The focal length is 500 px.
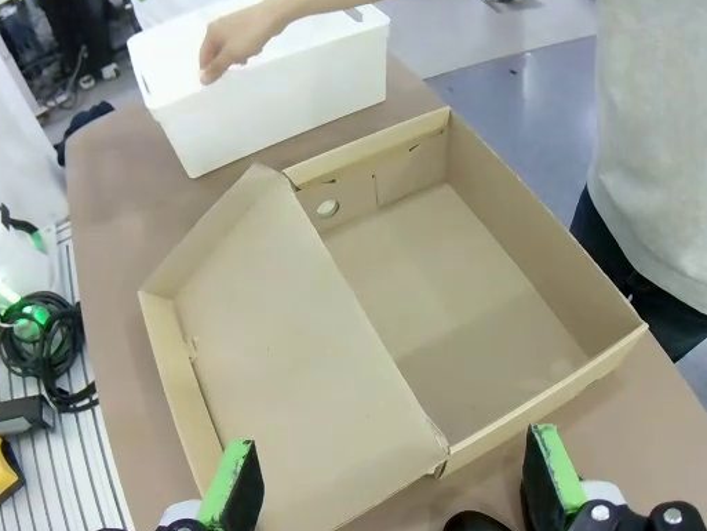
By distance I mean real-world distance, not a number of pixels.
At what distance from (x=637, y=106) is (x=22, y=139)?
1.98m

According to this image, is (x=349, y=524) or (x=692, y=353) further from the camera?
(x=692, y=353)

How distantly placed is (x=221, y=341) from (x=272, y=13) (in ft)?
1.20

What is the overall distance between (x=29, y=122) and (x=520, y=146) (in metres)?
2.04

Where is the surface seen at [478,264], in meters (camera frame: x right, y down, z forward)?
(0.147, -0.002, 0.572)

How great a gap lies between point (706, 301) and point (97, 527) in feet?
2.83

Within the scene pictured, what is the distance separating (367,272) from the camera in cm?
58.0

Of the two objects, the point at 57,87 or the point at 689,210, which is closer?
the point at 689,210

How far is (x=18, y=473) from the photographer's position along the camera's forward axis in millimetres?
573

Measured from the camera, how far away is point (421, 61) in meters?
2.40

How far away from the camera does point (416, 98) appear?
0.76 metres

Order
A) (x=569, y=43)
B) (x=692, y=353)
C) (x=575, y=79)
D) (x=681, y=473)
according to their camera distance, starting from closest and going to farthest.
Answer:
(x=681, y=473) → (x=692, y=353) → (x=575, y=79) → (x=569, y=43)

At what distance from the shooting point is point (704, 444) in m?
0.42

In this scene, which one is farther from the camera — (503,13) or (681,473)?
(503,13)

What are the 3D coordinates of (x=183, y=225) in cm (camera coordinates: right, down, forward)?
(-23.0, -5.5, 65.2)

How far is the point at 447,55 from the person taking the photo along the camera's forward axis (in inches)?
94.94

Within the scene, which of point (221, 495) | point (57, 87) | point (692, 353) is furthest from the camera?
point (57, 87)

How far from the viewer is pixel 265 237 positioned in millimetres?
497

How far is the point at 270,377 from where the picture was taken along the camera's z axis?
17.68 inches

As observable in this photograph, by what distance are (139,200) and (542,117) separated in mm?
1957

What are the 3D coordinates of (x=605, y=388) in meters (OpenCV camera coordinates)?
(0.268, 0.129, 0.473)

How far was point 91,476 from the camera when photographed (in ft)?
1.92

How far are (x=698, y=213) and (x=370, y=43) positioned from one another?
47.8 cm
